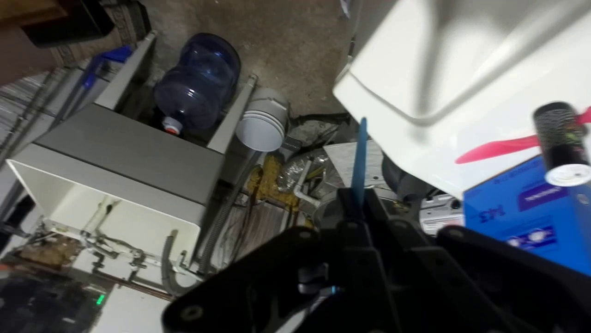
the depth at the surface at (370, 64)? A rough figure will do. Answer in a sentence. Measured from the camera, the surface at (370, 64) is 494 millimeters away.
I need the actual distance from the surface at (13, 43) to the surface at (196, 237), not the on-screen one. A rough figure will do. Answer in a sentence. The distance separating the surface at (13, 43) and the surface at (196, 237) is roughly 934 millimeters.
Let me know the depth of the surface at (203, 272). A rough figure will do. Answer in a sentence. The surface at (203, 272) appears at a camera distance of 1441 millimeters.
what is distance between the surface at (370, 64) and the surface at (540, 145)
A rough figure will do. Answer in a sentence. Going straight from the surface at (370, 64) to the surface at (540, 145) covers 238 millimeters.
